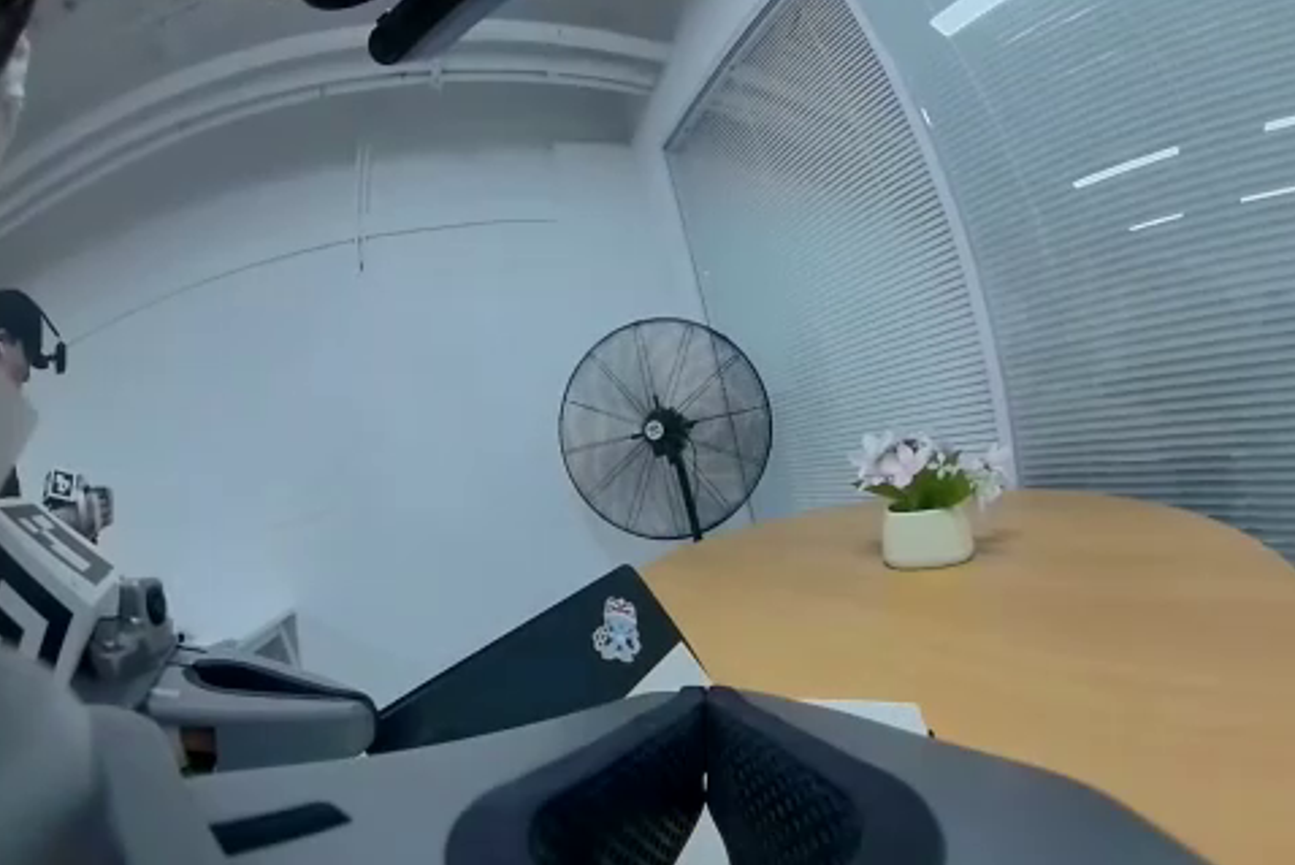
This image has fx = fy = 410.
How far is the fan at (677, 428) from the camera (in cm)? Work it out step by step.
Real span ≈ 73.7 cm
Edges: (562, 428), (770, 428)
Span in pixels = 770 - 562 = 208 px
Depth = focal length * real span / span in pixels = 410 * 73.7 / 208 = 145.3 cm
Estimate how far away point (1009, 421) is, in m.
0.781
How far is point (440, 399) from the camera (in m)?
1.389
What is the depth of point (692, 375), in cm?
142.4
